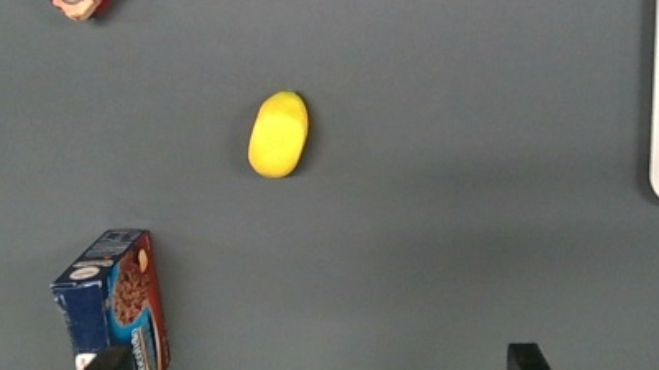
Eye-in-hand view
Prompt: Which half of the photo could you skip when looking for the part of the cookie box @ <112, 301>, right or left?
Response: Right

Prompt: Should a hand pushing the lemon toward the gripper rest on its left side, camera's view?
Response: Yes

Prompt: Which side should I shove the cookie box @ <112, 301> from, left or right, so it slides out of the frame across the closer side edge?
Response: Right

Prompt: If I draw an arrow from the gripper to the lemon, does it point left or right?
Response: Left

